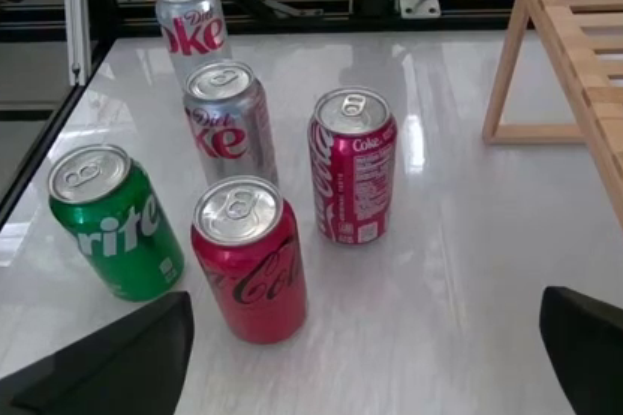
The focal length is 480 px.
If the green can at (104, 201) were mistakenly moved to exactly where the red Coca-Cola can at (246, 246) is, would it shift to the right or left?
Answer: right
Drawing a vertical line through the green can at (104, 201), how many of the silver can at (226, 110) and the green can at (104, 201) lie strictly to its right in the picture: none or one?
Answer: one
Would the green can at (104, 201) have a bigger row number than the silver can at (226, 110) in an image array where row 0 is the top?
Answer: yes
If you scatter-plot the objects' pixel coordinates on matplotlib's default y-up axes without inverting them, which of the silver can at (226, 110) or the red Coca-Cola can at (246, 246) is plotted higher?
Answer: the red Coca-Cola can
